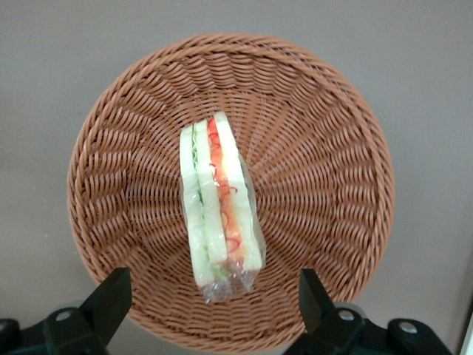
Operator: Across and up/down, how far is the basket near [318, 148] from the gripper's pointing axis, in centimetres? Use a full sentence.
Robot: To line the gripper up with the basket near [318, 148] in its own frame, it should move 9.4 cm to the right and 6.4 cm up.
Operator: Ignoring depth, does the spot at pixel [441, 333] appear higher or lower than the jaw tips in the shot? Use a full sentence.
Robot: In the shot, the spot at pixel [441, 333] appears lower than the jaw tips.
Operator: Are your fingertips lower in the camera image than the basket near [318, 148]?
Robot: Yes.
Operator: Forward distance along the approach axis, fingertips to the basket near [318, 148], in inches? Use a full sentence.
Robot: The approach depth from the fingertips to the basket near [318, 148] is about 5.5 in.
